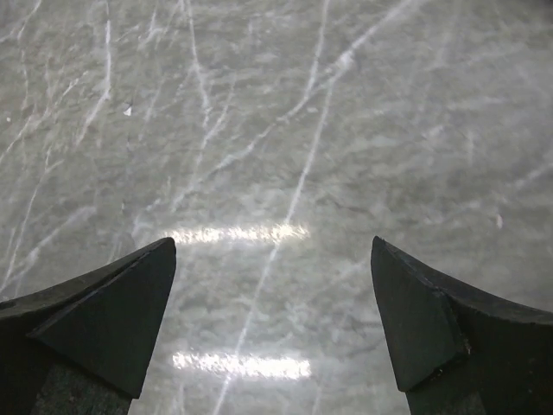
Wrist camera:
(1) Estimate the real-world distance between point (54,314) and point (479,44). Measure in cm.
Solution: approximately 33.3 cm
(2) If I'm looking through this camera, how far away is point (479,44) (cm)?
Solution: approximately 27.7 cm
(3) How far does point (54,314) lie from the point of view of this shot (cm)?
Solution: approximately 7.3 cm
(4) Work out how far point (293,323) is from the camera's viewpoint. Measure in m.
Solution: approximately 0.278 m
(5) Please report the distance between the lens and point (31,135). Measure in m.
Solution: approximately 0.397 m
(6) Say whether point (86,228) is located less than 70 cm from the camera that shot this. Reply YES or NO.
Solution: YES
